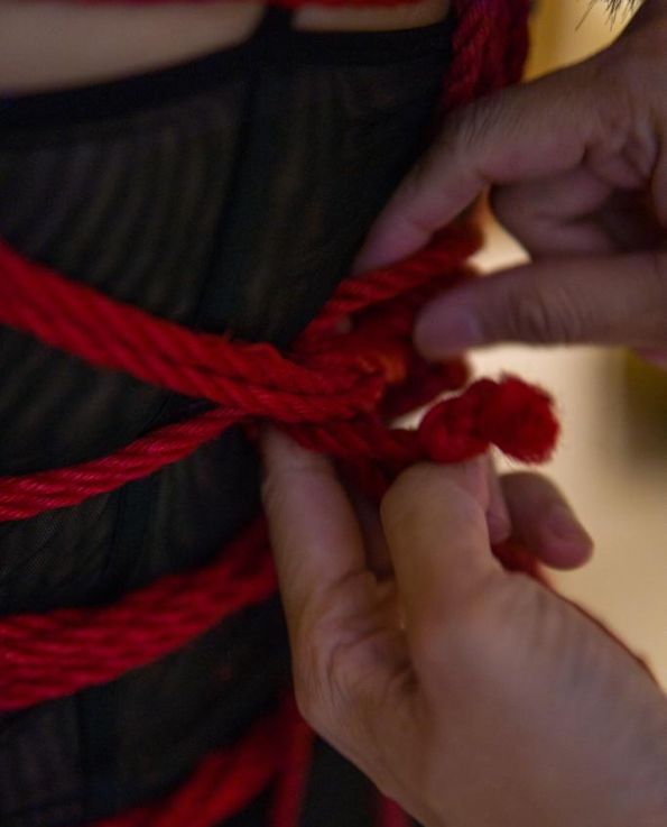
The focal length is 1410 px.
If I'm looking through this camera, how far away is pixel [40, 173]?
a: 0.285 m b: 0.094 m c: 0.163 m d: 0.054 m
a
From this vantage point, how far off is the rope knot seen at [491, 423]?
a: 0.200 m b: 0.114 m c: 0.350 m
c
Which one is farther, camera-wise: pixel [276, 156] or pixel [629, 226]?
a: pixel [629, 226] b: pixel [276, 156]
a
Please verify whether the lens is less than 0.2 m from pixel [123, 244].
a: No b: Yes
a
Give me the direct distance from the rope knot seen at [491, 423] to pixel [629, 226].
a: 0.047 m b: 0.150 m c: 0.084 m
c
